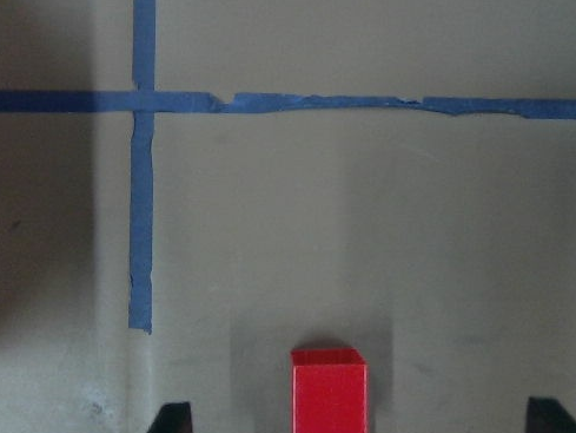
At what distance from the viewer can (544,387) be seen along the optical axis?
0.839ft

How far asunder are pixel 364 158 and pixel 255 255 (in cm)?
6.8

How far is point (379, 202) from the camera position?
255 millimetres

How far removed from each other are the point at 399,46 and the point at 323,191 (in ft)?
0.26

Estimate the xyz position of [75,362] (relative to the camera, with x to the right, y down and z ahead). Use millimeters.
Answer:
(-95, 66, 251)

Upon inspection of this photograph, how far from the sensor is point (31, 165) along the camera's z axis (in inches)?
9.87

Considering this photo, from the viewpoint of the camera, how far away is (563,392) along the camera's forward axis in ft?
0.84

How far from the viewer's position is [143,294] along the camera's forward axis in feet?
0.83

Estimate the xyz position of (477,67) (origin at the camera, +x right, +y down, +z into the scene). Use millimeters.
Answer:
(91, -71, 256)

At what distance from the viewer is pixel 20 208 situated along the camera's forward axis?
0.822ft

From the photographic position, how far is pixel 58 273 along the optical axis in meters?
0.25

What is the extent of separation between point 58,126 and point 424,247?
177 millimetres

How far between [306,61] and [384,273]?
4.15 inches

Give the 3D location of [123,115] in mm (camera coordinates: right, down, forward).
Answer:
(-75, -46, 252)

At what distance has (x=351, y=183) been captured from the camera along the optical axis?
10.01 inches

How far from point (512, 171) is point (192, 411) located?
0.19 m

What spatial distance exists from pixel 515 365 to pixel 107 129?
22.0cm

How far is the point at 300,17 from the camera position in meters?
0.25
